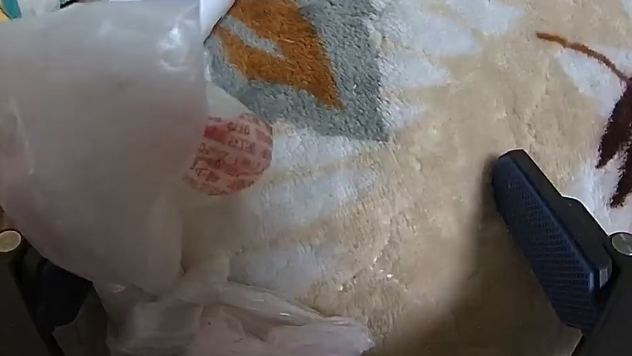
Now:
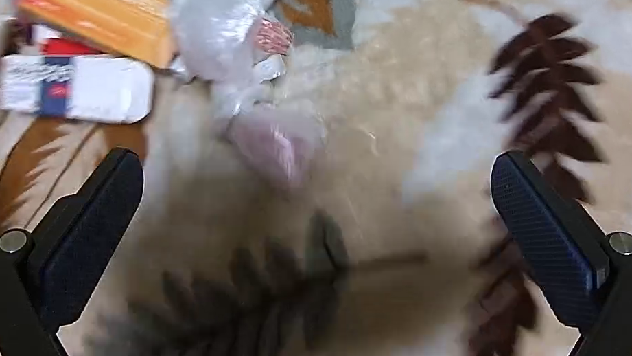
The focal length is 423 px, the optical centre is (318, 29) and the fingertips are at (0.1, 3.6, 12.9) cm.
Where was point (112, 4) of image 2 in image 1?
out of view
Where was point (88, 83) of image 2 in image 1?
out of view
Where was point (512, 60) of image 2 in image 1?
[624, 140]
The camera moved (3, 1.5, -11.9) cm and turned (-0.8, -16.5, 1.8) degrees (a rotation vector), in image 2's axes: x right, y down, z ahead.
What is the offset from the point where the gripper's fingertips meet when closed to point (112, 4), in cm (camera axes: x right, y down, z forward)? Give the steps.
In image 1: out of view, so can't triangulate
Depth by eye ~ 22.4 cm
Right of the camera ~ -11.9 cm
Down from the camera ~ -1.5 cm
From the fingertips = (right, down, depth) - fingertips = (-11.9, -1.5, 22.4) - (0.1, 3.6, 12.9) = (-12.0, -5.1, 9.5) cm
Between the fingers? no
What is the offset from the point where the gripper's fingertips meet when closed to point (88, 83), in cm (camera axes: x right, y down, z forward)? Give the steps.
In image 1: out of view, so can't triangulate
Depth by eye ~ 20.2 cm
Right of the camera ~ -12.4 cm
Down from the camera ~ 2.9 cm
From the fingertips = (right, down, depth) - fingertips = (-12.4, 2.9, 20.2) - (0.1, 3.6, 12.9) = (-12.5, -0.7, 7.3) cm
Between the fingers? no
